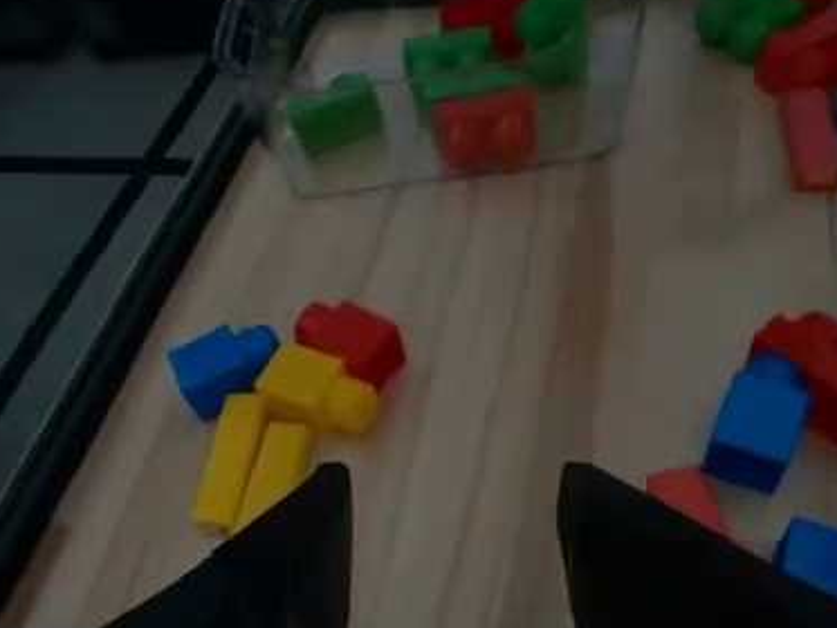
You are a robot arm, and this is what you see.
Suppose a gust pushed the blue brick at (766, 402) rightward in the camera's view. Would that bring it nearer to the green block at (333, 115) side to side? no
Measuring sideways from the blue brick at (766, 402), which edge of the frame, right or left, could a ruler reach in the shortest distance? right
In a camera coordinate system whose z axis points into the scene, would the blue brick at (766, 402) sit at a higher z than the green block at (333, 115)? no
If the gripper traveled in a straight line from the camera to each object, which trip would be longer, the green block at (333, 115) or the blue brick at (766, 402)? the green block
